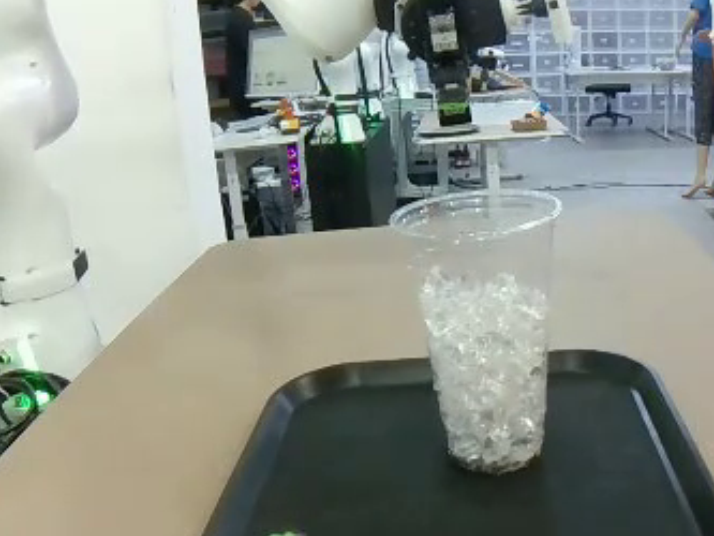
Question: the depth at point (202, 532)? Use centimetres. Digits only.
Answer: 39.2

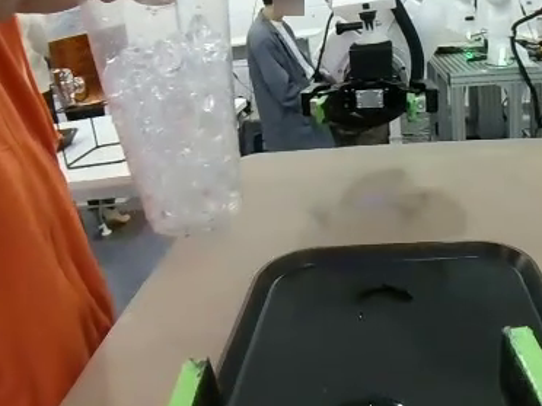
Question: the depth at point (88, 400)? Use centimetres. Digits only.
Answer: 38.4

